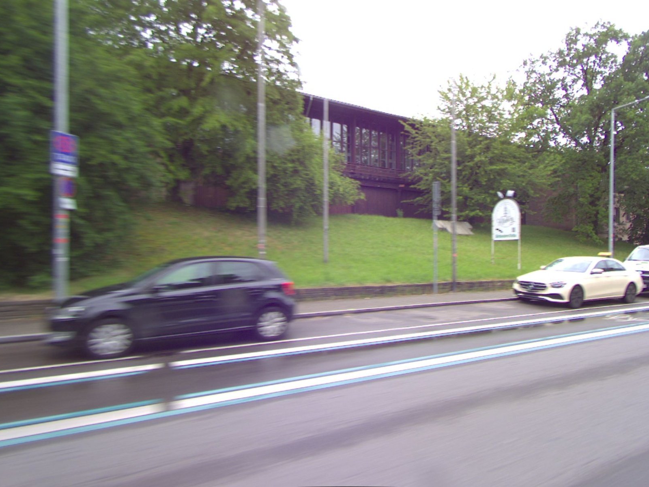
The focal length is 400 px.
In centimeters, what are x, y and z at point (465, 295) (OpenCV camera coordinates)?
(435, 155, 1205)

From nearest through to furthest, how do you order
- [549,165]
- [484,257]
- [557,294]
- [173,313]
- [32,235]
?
1. [173,313]
2. [32,235]
3. [557,294]
4. [484,257]
5. [549,165]

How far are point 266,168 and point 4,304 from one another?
37.6ft

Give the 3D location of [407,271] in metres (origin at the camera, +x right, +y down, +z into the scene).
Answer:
(2.98, 0.97, 14.06)

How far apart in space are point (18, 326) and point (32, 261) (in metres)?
3.03

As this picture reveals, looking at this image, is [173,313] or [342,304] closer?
[173,313]

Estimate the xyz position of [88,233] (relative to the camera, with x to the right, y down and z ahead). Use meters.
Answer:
(-5.86, -0.23, 10.37)

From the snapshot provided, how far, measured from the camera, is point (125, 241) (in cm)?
1393

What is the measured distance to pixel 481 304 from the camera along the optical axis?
435 inches

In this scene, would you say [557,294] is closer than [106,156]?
No

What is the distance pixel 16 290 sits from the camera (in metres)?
9.52

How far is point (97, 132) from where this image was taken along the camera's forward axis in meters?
9.73

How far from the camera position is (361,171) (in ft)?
115

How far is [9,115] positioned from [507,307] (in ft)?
40.1

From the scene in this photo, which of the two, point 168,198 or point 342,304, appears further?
point 168,198

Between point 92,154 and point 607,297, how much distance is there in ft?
50.9

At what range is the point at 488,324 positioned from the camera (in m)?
8.16

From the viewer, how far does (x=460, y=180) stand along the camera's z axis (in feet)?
95.8

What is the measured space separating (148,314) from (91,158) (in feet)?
19.1

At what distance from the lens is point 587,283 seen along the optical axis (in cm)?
1156

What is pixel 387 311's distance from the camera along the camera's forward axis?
32.9 ft

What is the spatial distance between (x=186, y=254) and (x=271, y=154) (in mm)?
7060

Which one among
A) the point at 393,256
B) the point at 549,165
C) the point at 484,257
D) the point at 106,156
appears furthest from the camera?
the point at 549,165
